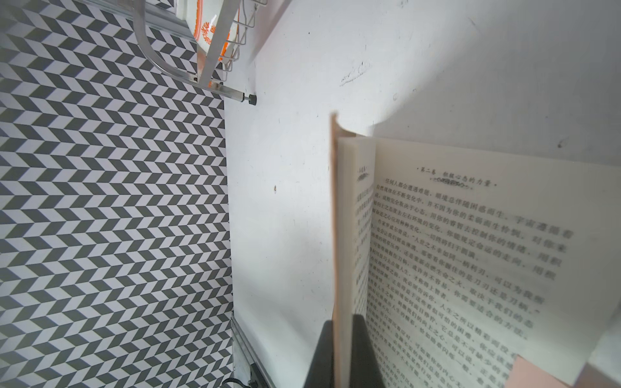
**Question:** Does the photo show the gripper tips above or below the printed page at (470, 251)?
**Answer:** The gripper tips appear below the printed page at (470, 251) in the photo.

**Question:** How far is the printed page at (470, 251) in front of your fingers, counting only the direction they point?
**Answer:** 32 mm or so.

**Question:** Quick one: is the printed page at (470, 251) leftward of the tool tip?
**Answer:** no

